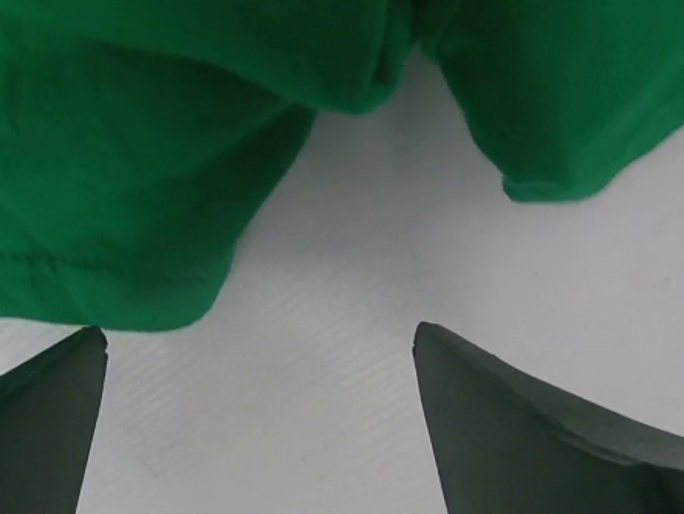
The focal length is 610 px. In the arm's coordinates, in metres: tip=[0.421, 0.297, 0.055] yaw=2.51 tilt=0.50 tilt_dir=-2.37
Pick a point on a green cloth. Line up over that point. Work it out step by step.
Green cloth: at (42, 96)
Spot straight below the gripper: (249, 287)
Error right in the picture: about -0.047 m
Error up in the picture: about 0.059 m
Picture right, in the arm's axes = (cos(yaw), sin(yaw)) = (cos(2.51), sin(2.51)) = (-0.807, 0.590)
Picture up, in the arm's axes = (-sin(yaw), cos(yaw)) = (-0.590, -0.807)
Move = error right * picture right + error up * picture up = -0.047 * (-0.807, 0.590) + 0.059 * (-0.590, -0.807) = (0.003, -0.075) m
Goal = tip + move = (0.421, 0.297) + (0.003, -0.075) = (0.424, 0.222) m
Distance to move = sqrt(0.003^2 + (-0.075)^2) = 0.075 m
Already lined up (within 0.02 m)? 0.075 >= 0.02, so no
